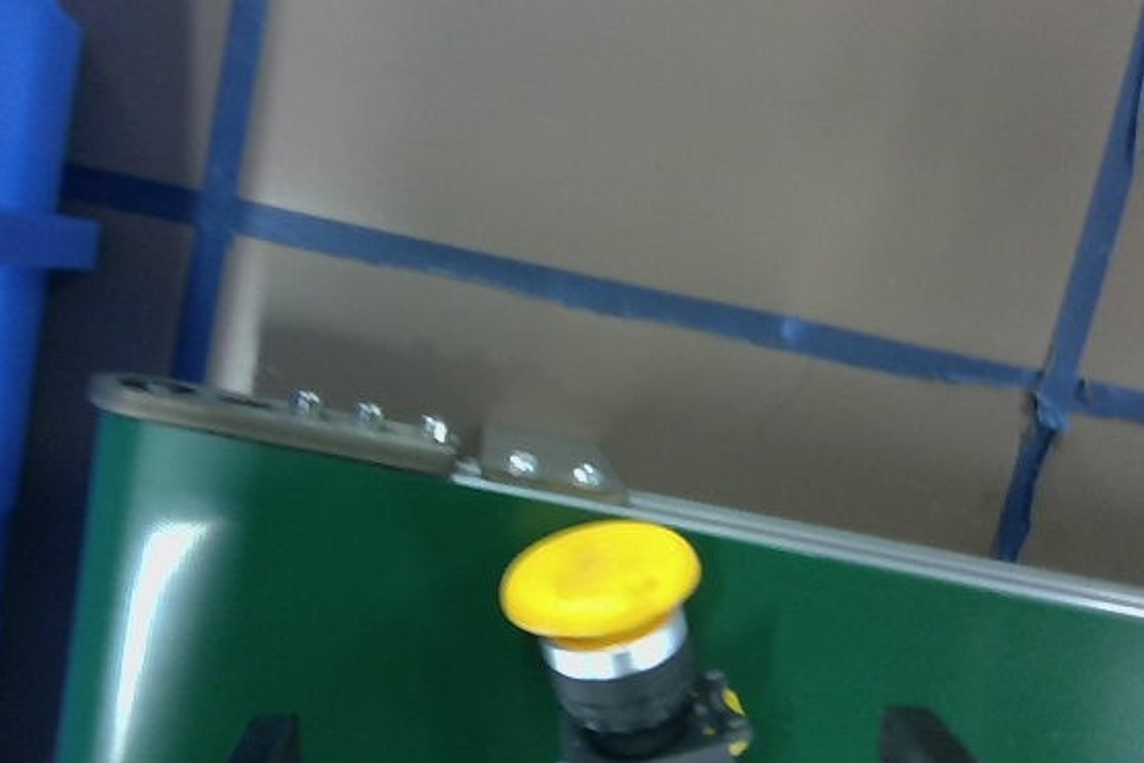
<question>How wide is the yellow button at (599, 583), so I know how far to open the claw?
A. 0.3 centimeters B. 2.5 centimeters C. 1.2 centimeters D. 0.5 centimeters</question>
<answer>B</answer>
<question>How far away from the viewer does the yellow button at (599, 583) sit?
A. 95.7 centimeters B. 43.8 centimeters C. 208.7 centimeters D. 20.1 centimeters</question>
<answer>D</answer>
